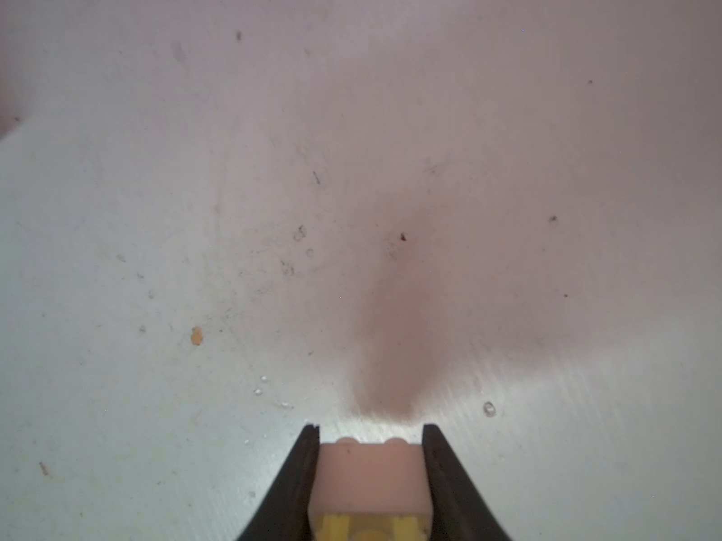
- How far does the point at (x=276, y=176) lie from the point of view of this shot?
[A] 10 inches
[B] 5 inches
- B
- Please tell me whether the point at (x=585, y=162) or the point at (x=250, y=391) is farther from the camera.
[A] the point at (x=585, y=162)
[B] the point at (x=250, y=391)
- B
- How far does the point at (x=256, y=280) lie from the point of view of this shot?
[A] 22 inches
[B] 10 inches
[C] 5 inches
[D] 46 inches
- C
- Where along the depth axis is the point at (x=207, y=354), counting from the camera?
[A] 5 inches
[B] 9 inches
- A
